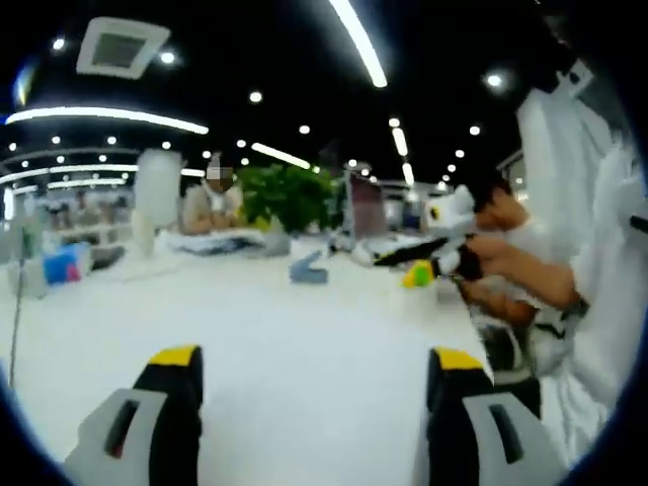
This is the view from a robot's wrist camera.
Given the spot at (392, 78) and the spot at (215, 337), return the one farther from the camera. Answer in a sentence. -> Comparing how far the spot at (392, 78) and the spot at (215, 337) are from the camera, the farther is the spot at (392, 78).
Which is the more faraway one, the spot at (381, 414) or the spot at (406, 188)? Answer in a sentence. -> In this photo, of the spot at (381, 414) and the spot at (406, 188), the more distant one is the spot at (406, 188).
Camera-to-spot at (153, 235) range? Answer in a sentence. -> Along the camera's viewing axis, the spot at (153, 235) is 46.2 centimeters out.
Which one is more in the foreground, the spot at (396, 372) or the spot at (261, 171)? Answer in a sentence. -> Out of the spot at (396, 372) and the spot at (261, 171), closest to the camera is the spot at (396, 372).
Estimate, in the real 3D scene, the distance from the spot at (406, 188) to the spot at (396, 372). Answer in a sentence. -> As the crow flies, the spot at (406, 188) to the spot at (396, 372) is 578.4 centimeters.
What is the direct line distance between the spot at (215, 337) and the spot at (261, 171)? Answer in a sentence. -> In the real scene, the spot at (215, 337) and the spot at (261, 171) are separated by 47.5 centimeters, point to point.
What's the spatial distance between the spot at (153, 235) and the spot at (392, 78)? Answer in a sentence. -> The actual distance between the spot at (153, 235) and the spot at (392, 78) is close to 331.1 centimeters.
